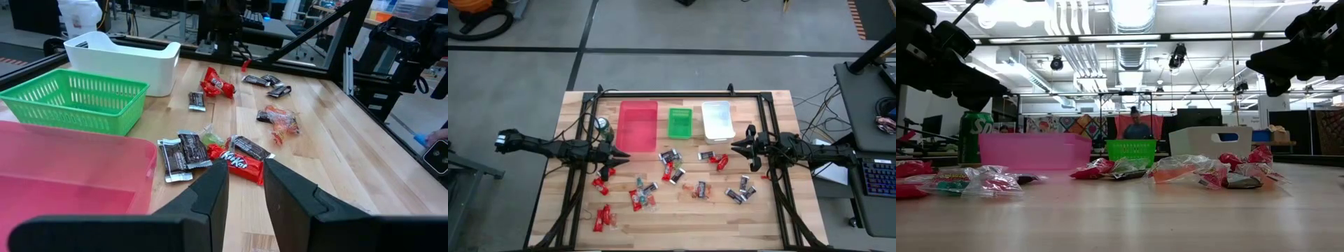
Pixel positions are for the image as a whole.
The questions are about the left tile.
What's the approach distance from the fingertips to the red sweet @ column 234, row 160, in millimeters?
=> 166 mm
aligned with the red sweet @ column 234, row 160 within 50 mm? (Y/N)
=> N
